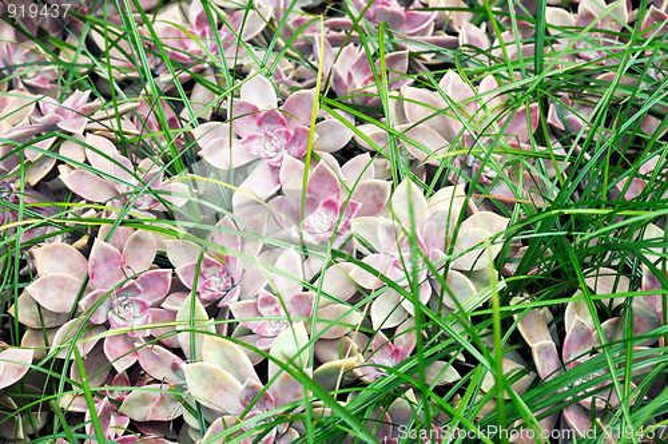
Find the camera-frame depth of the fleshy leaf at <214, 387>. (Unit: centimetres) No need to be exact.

about 39 cm

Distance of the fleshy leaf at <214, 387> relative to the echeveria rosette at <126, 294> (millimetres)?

about 90 mm

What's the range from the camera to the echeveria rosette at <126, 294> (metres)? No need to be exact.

about 0.43 m

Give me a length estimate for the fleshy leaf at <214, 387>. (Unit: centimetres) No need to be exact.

about 4 cm

